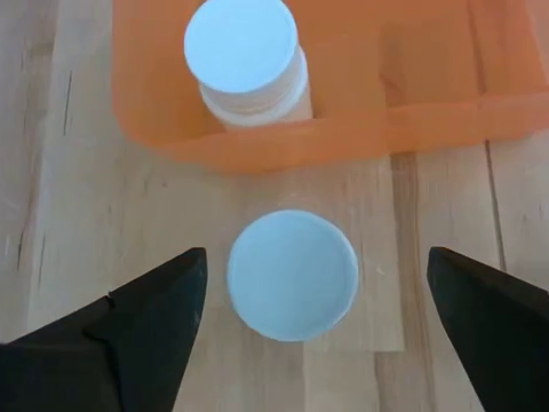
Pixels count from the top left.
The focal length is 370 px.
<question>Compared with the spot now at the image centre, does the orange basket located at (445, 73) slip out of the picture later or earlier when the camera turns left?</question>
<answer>Earlier</answer>
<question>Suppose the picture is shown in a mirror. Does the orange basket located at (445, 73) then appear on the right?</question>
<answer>No</answer>
